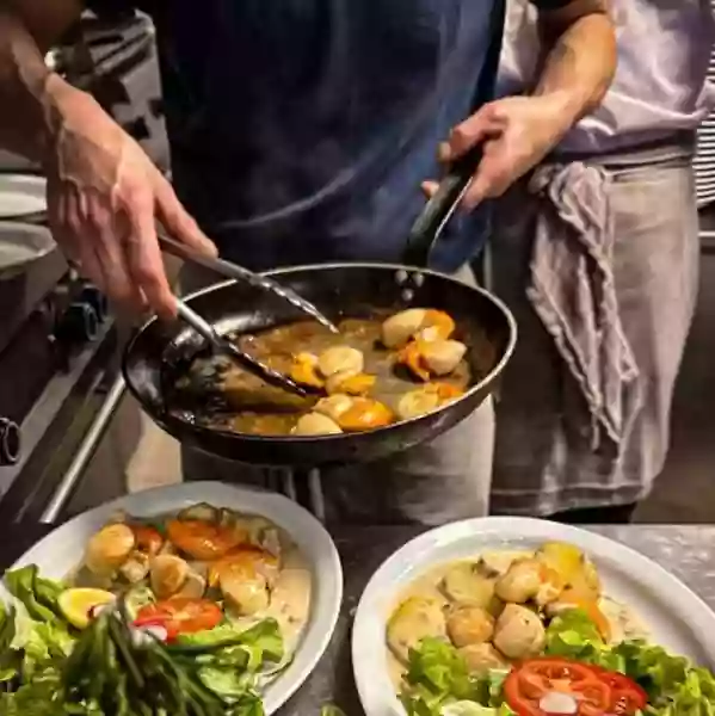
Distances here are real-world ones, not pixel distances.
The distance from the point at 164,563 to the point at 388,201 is 0.43 metres.
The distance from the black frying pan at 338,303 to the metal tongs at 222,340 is 0.16 metres.
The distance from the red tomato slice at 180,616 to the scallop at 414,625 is 0.15 metres.
